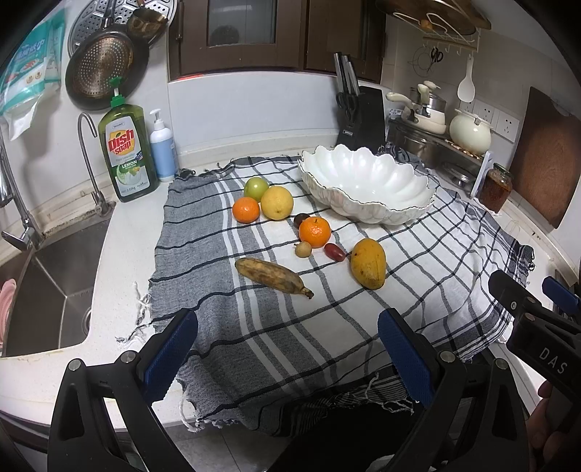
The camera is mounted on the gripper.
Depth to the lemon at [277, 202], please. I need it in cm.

34.8 cm

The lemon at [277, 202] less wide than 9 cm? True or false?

True

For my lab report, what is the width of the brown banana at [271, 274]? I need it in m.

0.029 m

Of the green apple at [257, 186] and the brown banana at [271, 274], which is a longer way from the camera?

The green apple

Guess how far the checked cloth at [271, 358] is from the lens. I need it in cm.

20.9 cm

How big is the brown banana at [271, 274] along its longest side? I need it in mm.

93 mm

